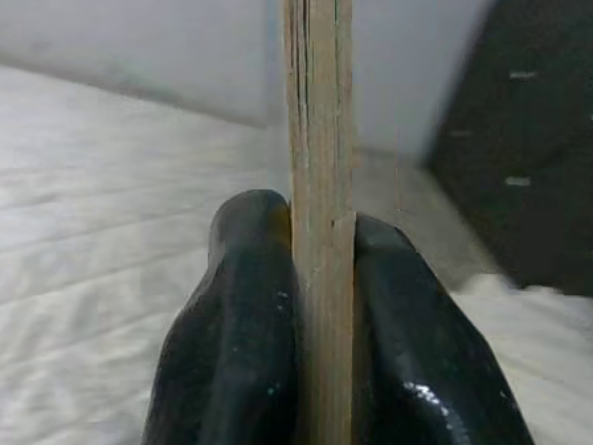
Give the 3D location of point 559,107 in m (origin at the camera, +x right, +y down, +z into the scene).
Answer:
(0.473, -0.208, 0.975)

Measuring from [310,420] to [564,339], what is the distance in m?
0.630

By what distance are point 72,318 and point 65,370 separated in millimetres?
80

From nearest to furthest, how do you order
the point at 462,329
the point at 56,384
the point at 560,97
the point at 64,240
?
the point at 462,329 < the point at 56,384 < the point at 64,240 < the point at 560,97

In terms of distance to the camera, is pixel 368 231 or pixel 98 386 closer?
pixel 368 231

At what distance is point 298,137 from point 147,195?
0.890 meters

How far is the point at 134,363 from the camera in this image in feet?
1.999

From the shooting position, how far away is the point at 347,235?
0.243 feet

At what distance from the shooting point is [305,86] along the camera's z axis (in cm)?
7.3

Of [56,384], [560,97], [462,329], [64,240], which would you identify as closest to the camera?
[462,329]

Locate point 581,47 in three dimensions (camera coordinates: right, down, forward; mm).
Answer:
(504, -311, 949)

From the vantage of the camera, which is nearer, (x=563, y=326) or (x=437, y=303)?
(x=437, y=303)

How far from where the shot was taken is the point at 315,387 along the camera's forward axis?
7.2 centimetres

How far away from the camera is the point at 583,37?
950mm

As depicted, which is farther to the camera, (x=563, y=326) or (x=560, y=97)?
(x=560, y=97)

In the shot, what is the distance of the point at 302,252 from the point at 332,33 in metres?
0.030

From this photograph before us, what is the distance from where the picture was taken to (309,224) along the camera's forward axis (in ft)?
0.241

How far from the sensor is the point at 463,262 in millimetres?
1045

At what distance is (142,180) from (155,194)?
0.046 meters

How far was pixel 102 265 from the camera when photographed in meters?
0.737

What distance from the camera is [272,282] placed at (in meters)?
0.067

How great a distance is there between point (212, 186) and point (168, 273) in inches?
11.67

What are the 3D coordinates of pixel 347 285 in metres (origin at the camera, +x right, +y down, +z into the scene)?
(0.007, 0.008, 0.073)
